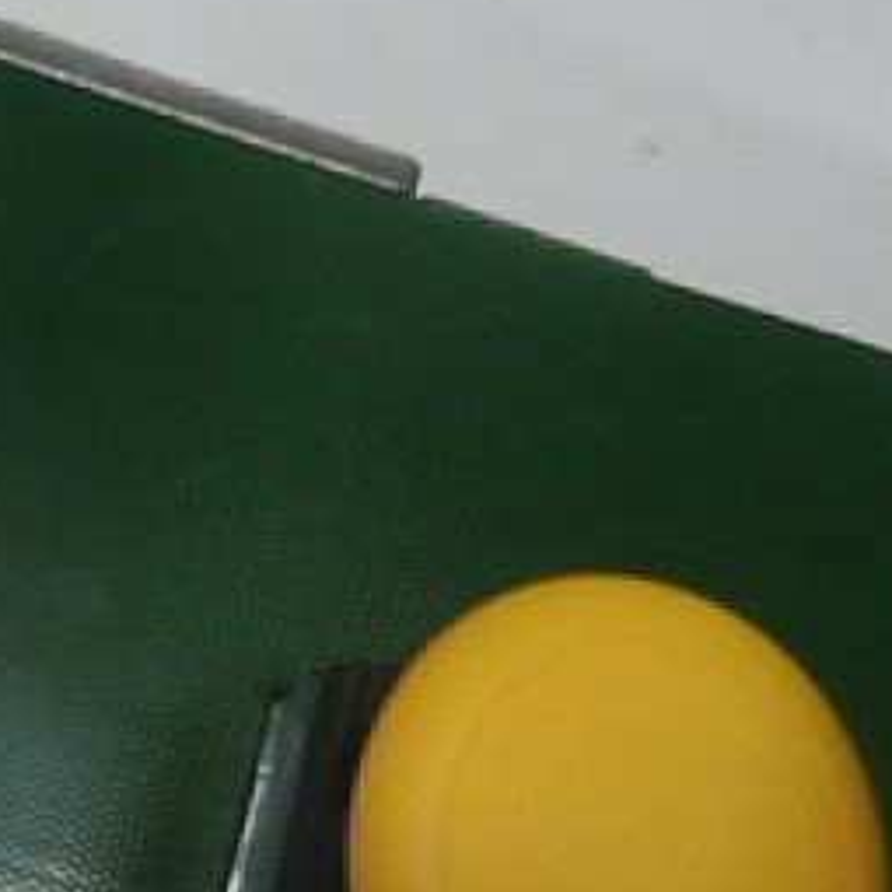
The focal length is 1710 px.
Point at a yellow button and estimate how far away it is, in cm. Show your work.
Pixel: (617, 844)
Endpoints: (351, 876), (886, 876)
Apparent size = 886 − 351 = 535 px
Actual size ≈ 3.9 cm
Distance from the camera = focal length × actual size / apparent size = 1710 × 3.9 / 535 = 12.5 cm
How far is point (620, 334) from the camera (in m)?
0.212
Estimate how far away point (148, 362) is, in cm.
19.6
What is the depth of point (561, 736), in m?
0.121
